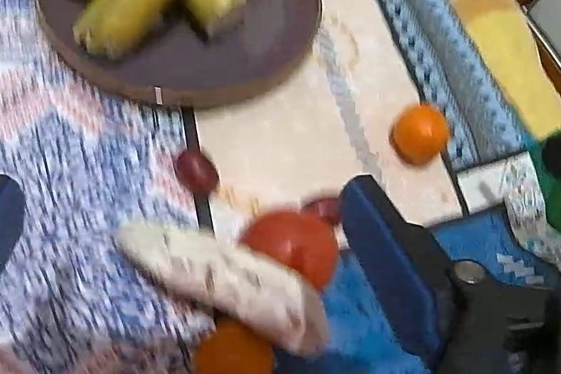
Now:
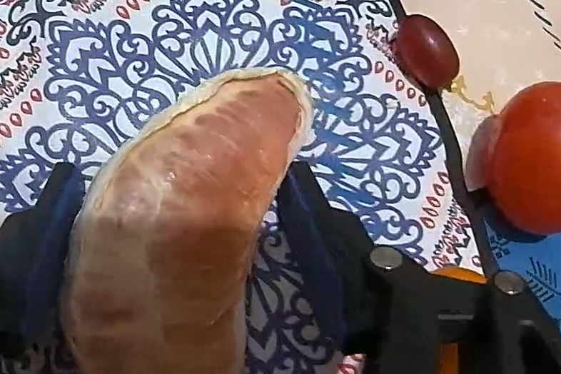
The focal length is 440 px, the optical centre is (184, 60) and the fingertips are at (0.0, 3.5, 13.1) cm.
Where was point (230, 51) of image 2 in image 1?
[60, 168]
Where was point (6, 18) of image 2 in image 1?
out of view
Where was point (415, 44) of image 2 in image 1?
[186, 168]
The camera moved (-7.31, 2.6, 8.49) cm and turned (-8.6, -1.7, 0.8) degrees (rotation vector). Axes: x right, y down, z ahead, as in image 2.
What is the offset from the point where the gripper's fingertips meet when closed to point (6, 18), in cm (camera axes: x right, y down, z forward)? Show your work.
Match in image 1: out of view, so can't triangulate
Depth: about 14.5 cm
Right of the camera: about -6.2 cm
Down from the camera: about -1.5 cm
From the fingertips = (right, down, depth) - fingertips = (-6.2, -1.5, 14.5) - (0.0, 3.5, 13.1) = (-6.2, -5.0, 1.4) cm
Would the fingertips close on that exact spot? no
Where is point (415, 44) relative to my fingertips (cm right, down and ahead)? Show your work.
Match in image 1: (186, 168)
Lens distortion: too large to triangulate
Depth: about 13.6 cm
Right of the camera: about 7.9 cm
Down from the camera: about -0.6 cm
From the fingertips = (right, down, depth) - fingertips = (7.9, -0.6, 13.6) - (0.0, 3.5, 13.1) = (7.9, -4.1, 0.5) cm
Would the fingertips close on that exact spot? no
